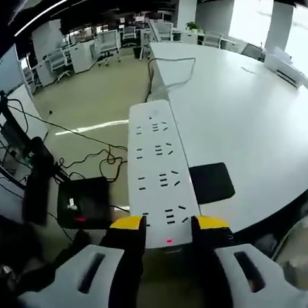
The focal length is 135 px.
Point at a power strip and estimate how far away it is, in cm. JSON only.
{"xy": [161, 172], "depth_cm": 15.6}
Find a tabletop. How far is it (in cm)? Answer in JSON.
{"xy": [260, 128], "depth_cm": 23.4}
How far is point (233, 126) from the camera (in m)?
0.229
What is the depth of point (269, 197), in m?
0.149
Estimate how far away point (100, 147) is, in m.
1.110
